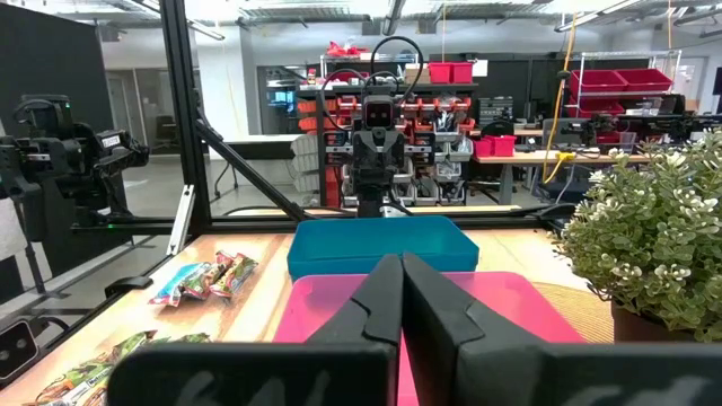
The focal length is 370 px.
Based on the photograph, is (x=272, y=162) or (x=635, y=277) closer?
(x=635, y=277)

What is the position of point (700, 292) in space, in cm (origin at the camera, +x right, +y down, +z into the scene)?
(22.9, 5.9, 24.5)

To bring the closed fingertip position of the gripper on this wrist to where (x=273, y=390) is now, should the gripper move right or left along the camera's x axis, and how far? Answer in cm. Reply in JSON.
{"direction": "left", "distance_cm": 1.9}

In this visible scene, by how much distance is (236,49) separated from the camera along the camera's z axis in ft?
14.950

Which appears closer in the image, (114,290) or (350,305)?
(350,305)

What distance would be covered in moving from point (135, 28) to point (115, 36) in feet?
0.786

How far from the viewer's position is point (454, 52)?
4.437 meters

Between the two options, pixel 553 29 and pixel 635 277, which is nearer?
pixel 635 277

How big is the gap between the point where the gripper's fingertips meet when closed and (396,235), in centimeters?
51.8

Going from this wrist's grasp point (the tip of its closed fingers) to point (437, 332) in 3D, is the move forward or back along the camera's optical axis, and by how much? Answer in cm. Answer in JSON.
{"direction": "back", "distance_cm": 4.3}

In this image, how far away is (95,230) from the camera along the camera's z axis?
2.496 feet

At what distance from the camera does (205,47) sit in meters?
4.564

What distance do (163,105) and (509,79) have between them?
408.6cm

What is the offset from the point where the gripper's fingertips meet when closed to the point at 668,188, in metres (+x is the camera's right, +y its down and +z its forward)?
(0.216, -0.031, 0.158)

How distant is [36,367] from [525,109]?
15.794 ft

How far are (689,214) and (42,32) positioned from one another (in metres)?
3.101

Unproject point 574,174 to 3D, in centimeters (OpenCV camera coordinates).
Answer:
(160.9, -23.5, 274.9)

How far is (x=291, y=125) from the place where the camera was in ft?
15.364

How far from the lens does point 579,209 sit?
34.8 cm

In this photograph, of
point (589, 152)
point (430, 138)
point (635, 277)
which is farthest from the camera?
point (589, 152)

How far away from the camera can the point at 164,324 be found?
0.447 metres

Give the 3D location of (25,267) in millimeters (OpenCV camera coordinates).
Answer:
(-1923, 357, 2055)

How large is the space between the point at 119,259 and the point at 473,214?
105.62 inches

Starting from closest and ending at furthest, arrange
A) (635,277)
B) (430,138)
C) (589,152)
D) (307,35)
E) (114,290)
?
(635,277), (114,290), (430,138), (589,152), (307,35)

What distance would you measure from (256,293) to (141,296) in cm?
16.4

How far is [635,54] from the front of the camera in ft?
14.077

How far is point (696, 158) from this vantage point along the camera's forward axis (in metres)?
0.270
